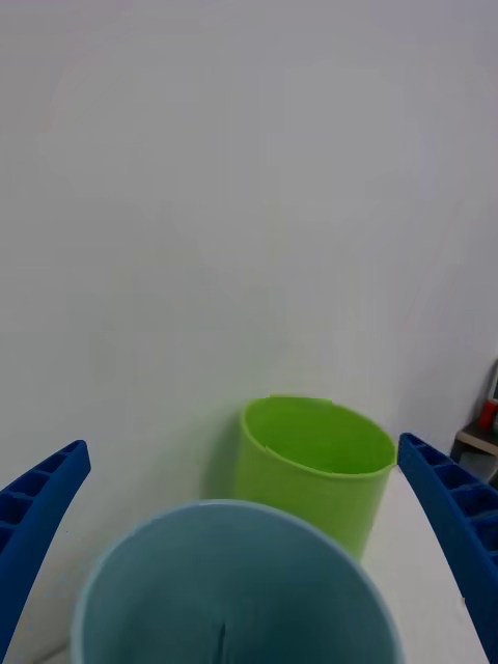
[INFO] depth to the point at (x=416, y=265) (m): 0.647
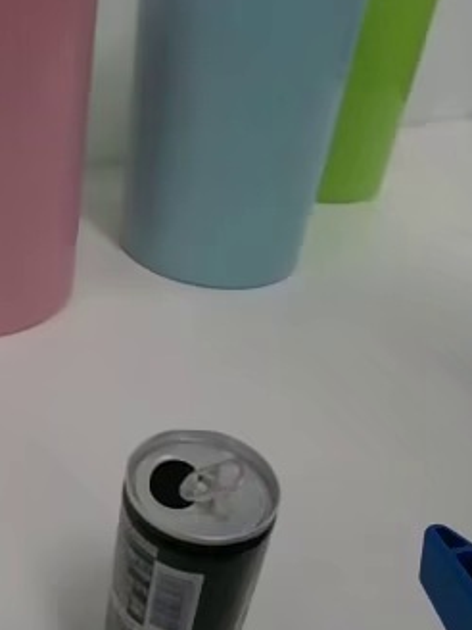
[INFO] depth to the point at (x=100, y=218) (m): 0.662
